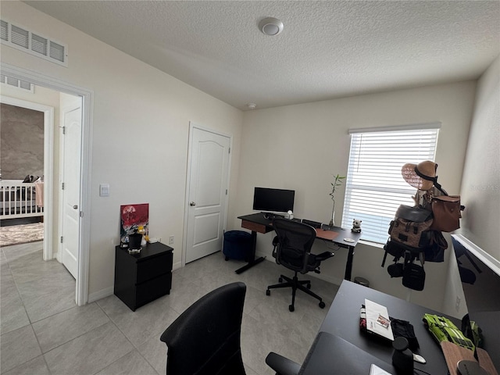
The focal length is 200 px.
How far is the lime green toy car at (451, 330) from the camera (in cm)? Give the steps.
Edges: (435, 314), (473, 351)
True size ~ 25.2 cm
Size in the image = sqrt((473 - 435)**2 + (351 - 314)**2) = 53 px
Depth = focal length * true size / size in the image = 200 * 25.2 / 53 = 95.1 cm
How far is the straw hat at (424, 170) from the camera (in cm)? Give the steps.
Edges: (400, 173), (436, 173)
True size ~ 33.3 cm
Size in the image = 436 - 400 = 36 px
Depth = focal length * true size / size in the image = 200 * 33.3 / 36 = 185.0 cm
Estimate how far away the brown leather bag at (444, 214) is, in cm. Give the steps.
Edges: (446, 195), (446, 232)
True size ~ 32.1 cm
Size in the image = 232 - 195 = 37 px
Depth = focal length * true size / size in the image = 200 * 32.1 / 37 = 173.5 cm
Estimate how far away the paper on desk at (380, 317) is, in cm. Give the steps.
Edges: (365, 299), (393, 340)
True size ~ 25.3 cm
Size in the image = sqrt((393 - 365)**2 + (340 - 299)**2) = 50 px
Depth = focal length * true size / size in the image = 200 * 25.3 / 50 = 101.2 cm
